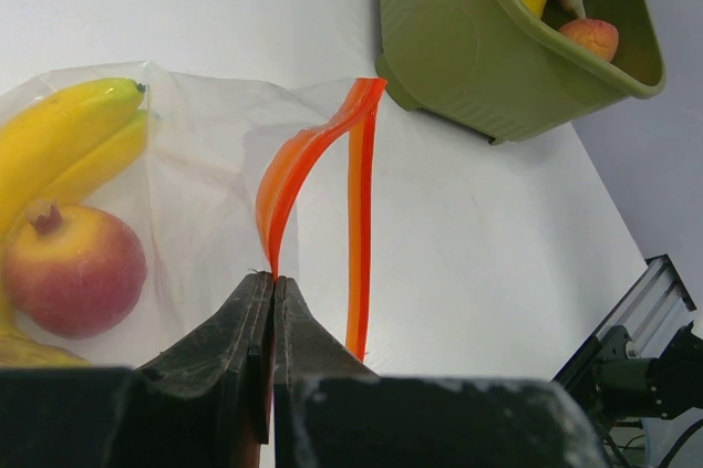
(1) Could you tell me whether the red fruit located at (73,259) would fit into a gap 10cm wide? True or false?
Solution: True
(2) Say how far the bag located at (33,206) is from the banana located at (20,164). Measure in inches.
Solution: Estimated: 0.9in.
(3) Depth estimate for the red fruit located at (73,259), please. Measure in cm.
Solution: Roughly 24.8cm from the viewpoint.
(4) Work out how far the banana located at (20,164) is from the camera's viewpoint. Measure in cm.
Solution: Depth: 24.3cm.
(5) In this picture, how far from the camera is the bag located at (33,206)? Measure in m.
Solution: I'd say 0.250m.
